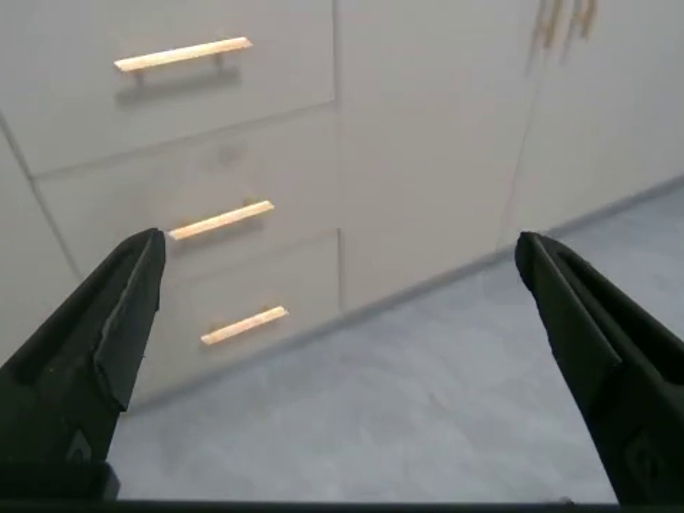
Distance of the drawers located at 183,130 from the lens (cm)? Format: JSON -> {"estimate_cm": 57.4}
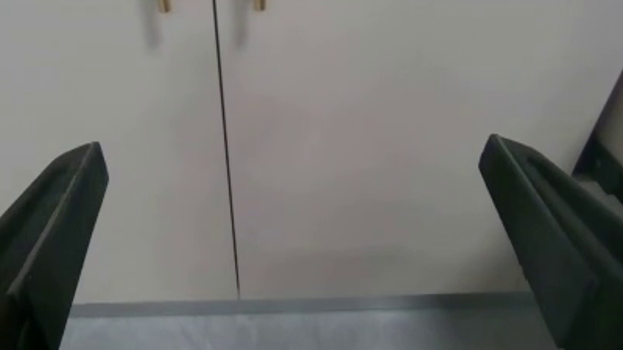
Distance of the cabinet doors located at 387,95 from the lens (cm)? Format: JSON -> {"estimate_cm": 49.3}
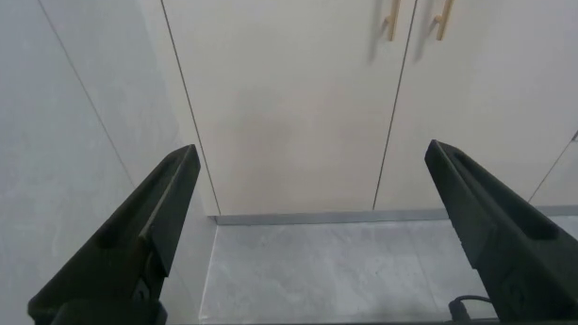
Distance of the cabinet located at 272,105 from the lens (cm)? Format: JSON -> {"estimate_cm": 55.6}
